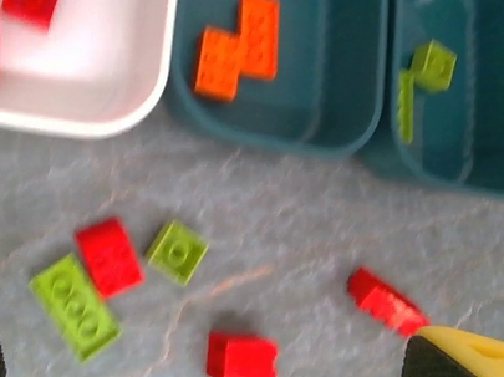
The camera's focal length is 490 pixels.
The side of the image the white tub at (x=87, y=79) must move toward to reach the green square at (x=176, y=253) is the right.
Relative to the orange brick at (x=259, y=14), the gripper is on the left.
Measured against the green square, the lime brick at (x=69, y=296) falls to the left in the image.
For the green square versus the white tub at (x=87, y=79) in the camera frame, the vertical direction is down.
